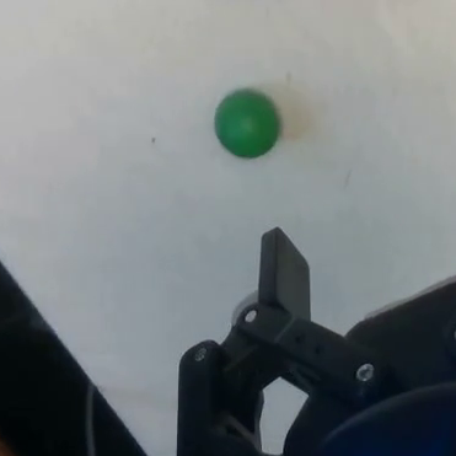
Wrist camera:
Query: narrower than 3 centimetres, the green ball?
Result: no
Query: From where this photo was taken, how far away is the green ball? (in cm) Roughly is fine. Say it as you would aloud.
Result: forty-seven centimetres
